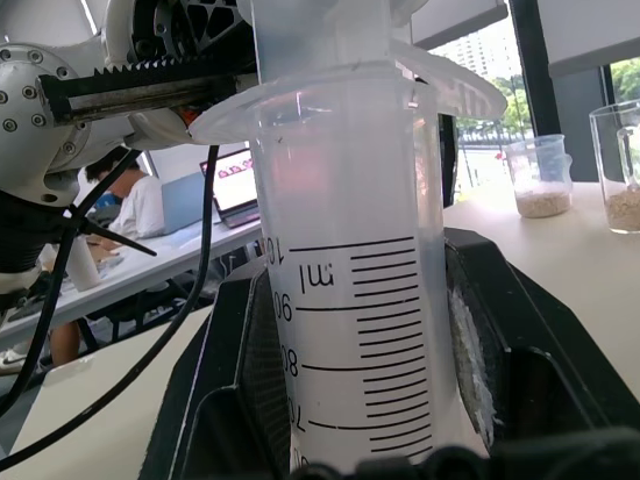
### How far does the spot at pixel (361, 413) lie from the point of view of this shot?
Around 7.8 centimeters

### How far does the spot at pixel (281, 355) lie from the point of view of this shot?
Around 8.3 centimeters

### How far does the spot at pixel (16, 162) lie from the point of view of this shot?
Around 18.9 centimeters

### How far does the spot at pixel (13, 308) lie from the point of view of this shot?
Around 23.1 centimeters

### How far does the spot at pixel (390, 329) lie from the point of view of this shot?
Around 7.5 centimeters

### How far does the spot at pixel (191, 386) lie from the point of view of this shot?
Around 6.2 centimeters

